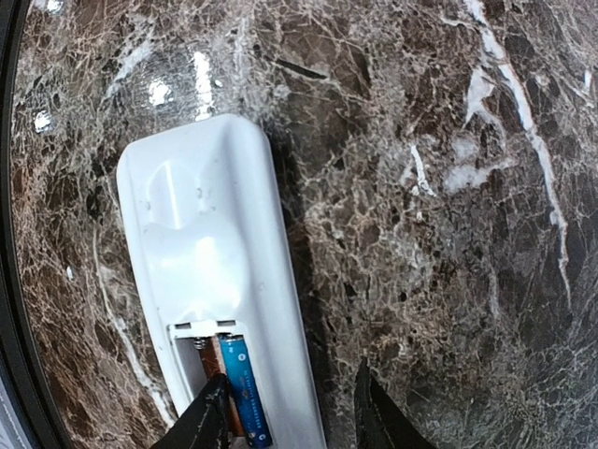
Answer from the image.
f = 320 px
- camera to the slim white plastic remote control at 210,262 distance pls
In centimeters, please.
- 8.0 cm
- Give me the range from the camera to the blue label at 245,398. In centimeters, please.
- 8.7 cm
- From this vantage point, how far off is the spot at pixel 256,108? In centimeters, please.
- 9.6 cm
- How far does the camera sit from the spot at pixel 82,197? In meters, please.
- 0.108 m
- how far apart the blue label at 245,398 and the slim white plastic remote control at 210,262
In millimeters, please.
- 44 mm
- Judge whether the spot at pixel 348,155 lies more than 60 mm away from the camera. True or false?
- true
